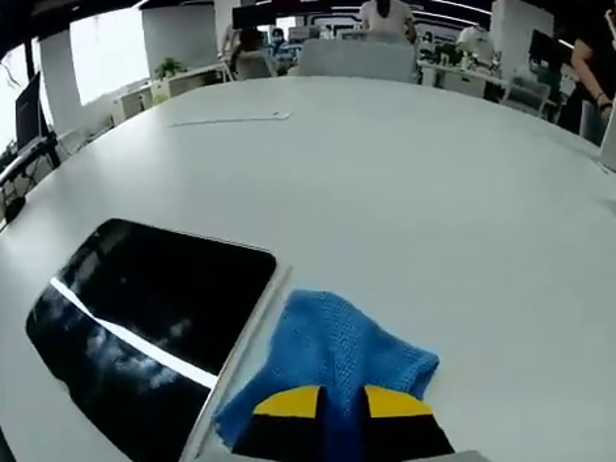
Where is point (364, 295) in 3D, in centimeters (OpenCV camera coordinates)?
(3.4, 3.9, 16.1)

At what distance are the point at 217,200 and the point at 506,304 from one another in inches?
10.26

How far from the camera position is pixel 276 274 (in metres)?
0.173

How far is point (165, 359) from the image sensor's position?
126mm

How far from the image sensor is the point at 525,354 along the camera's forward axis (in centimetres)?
11.5

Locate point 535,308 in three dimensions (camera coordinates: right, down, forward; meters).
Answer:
(0.159, 0.049, 0.138)

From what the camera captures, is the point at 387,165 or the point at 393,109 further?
the point at 393,109

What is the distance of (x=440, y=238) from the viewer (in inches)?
7.79

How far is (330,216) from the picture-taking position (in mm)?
226

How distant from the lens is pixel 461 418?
0.315ft

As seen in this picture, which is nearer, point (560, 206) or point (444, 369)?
point (444, 369)

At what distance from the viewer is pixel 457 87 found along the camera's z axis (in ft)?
7.044

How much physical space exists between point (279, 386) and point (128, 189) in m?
0.340

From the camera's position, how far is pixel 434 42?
2.419 metres

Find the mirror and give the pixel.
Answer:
(143, 326)

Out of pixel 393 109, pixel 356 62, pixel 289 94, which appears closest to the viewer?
pixel 393 109

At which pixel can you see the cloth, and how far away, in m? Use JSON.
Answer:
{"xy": [336, 339], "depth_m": 0.112}

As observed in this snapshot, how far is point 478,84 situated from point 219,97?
2.491 metres

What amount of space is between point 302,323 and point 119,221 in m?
0.240
